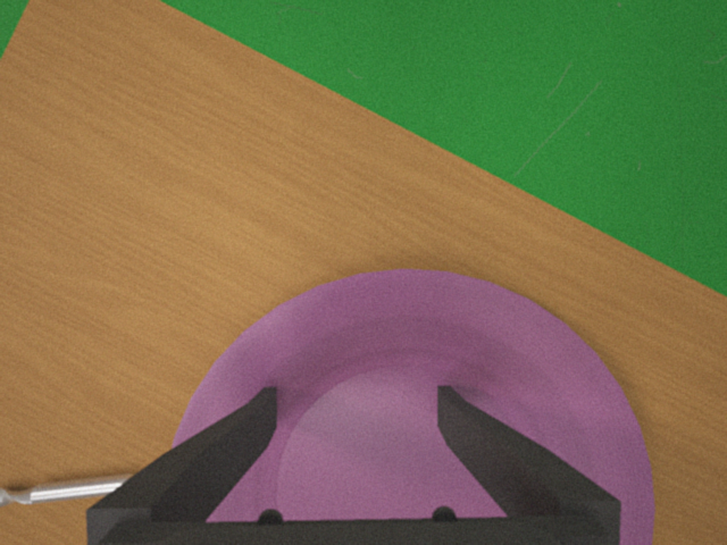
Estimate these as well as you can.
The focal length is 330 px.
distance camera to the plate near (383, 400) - 0.147 m.
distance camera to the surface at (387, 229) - 0.150 m.
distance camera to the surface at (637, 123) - 0.149 m.
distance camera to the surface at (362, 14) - 0.148 m.
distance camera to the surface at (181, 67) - 0.148 m.
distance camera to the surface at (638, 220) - 0.150 m.
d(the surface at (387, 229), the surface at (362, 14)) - 0.098 m.
